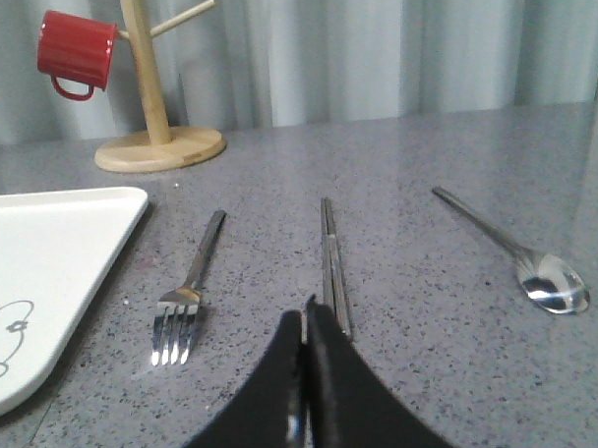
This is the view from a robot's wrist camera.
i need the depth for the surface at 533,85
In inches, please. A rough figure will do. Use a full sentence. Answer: The range from the camera to the surface at 533,85 is 26 in.
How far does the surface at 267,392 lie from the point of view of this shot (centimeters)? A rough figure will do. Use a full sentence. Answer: The surface at 267,392 is at a depth of 8 cm.
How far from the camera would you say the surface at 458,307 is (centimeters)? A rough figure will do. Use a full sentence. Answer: The depth of the surface at 458,307 is 28 cm.
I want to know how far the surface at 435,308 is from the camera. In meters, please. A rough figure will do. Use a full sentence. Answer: From the viewpoint of this photo, the surface at 435,308 is 0.28 m away.
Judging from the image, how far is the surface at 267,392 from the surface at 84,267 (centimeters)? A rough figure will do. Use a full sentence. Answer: The distance separating the surface at 267,392 and the surface at 84,267 is roughly 31 cm.
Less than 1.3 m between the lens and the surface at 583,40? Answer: yes
